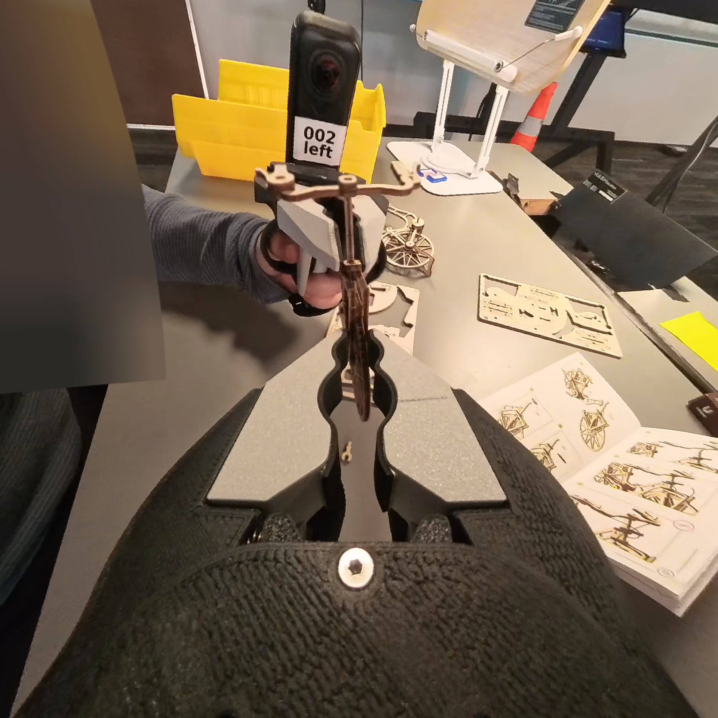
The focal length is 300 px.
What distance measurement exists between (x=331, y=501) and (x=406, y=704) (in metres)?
0.20

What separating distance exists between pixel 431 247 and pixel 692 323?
14.05 inches

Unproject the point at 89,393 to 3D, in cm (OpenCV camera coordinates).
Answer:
(-26.4, 3.4, 29.6)

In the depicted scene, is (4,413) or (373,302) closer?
(4,413)

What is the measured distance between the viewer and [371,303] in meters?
0.35

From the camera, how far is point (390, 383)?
98mm

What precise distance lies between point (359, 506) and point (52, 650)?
0.598 ft

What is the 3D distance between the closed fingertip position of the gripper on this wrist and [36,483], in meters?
0.29

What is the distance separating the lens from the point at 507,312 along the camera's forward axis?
0.36 m

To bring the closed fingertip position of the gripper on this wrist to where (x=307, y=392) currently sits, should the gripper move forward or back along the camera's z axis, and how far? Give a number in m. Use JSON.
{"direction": "back", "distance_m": 0.059}

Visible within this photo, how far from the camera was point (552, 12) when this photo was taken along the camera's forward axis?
376 millimetres

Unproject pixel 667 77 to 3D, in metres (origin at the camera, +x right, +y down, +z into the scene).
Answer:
(2.767, -2.525, 2.703)

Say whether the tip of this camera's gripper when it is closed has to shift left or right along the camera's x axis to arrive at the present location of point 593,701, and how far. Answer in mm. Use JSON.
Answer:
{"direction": "right", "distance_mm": 30}

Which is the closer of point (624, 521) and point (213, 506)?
point (213, 506)

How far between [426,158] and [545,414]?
564 millimetres

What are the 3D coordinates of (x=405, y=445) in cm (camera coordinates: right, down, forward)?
(1.2, 2.2, 7.7)

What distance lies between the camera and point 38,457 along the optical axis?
0.791 ft

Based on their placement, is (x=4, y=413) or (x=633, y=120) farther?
(x=633, y=120)

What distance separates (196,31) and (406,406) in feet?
9.91

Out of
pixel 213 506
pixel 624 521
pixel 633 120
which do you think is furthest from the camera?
pixel 633 120

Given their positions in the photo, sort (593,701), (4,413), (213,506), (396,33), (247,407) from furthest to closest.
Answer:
(396,33) → (4,413) → (247,407) → (213,506) → (593,701)

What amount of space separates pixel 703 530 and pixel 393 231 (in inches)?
15.35

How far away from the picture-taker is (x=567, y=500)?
0.211ft

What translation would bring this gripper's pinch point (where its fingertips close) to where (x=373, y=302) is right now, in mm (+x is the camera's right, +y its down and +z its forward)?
(17, -52, 196)

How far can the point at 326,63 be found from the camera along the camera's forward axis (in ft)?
0.64

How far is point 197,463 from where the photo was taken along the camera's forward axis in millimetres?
72

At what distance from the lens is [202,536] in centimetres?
5.8
